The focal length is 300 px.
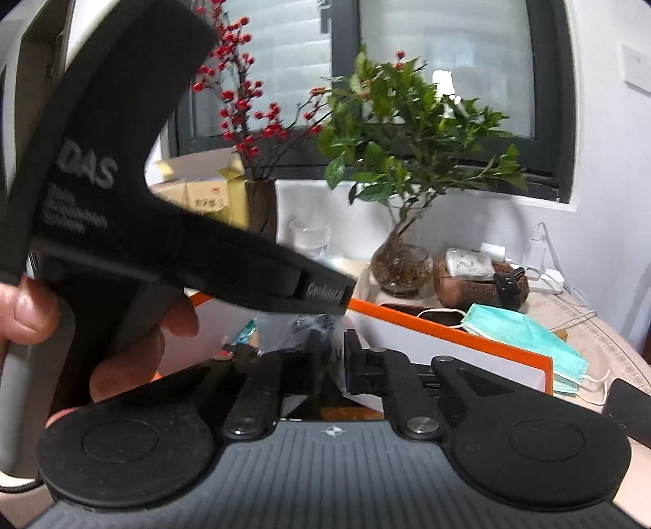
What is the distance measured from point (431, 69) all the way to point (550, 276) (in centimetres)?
45.8

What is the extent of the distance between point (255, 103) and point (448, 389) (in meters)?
0.763

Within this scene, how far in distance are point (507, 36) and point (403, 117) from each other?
0.409 metres

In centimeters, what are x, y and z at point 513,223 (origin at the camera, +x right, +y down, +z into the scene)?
(32.2, -7.1, 47.0)

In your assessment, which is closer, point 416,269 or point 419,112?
point 419,112

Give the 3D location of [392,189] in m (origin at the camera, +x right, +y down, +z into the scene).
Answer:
(0.062, -0.078, 0.307)

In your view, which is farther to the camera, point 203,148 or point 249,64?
point 203,148

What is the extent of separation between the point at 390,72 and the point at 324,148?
16.5 cm

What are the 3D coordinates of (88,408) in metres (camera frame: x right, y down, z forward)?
(-0.057, 0.034, 0.048)

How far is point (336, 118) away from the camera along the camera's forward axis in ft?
1.289

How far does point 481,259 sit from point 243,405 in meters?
0.437

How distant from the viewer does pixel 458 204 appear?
495 millimetres

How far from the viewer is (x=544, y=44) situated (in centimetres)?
35.8

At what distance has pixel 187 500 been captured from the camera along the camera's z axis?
33mm

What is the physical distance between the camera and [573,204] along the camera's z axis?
0.428 metres

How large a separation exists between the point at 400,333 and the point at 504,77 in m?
0.560

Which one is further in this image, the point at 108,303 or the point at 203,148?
the point at 203,148

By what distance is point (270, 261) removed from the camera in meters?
0.084

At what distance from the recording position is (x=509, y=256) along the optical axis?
480mm

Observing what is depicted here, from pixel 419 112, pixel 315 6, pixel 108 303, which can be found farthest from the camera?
pixel 315 6

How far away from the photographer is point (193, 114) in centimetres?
62.6

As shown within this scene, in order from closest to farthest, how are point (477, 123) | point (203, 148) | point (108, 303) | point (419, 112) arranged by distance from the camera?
point (108, 303) < point (419, 112) < point (477, 123) < point (203, 148)

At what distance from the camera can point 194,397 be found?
63 mm
